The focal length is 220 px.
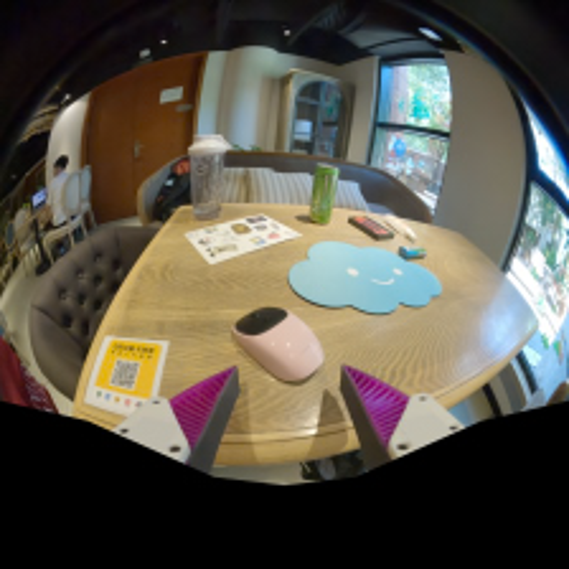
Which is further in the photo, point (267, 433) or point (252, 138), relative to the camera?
point (252, 138)

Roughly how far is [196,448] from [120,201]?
3672mm

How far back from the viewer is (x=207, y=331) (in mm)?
250

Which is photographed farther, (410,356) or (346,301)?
(346,301)

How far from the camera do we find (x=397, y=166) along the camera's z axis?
192.6 cm

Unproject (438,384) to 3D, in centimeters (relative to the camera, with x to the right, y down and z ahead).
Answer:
(19.1, 12.6, 20.4)

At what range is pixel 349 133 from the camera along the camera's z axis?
234.0 centimetres

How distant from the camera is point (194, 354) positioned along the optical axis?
0.223 meters

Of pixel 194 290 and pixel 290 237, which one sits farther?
pixel 290 237

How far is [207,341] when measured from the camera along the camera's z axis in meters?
0.238

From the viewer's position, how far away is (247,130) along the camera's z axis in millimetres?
2362

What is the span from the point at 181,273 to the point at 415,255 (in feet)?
1.619

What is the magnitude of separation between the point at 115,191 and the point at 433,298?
146.64 inches

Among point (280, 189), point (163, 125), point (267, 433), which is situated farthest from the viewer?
point (163, 125)

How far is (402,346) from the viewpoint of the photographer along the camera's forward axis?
0.834ft

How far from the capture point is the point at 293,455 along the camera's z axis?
148 mm

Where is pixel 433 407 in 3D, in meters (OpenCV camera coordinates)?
(0.073, 0.061, 0.077)

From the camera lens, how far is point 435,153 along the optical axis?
133.8 centimetres

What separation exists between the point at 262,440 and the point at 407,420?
0.133 metres

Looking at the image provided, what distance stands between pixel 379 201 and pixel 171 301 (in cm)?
175.2

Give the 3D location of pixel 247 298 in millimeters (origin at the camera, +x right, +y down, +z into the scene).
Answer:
(-52, 20, 305)

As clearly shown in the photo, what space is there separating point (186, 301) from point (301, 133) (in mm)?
2716

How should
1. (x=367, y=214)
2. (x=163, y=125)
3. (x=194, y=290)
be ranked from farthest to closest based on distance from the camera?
(x=163, y=125) > (x=367, y=214) > (x=194, y=290)
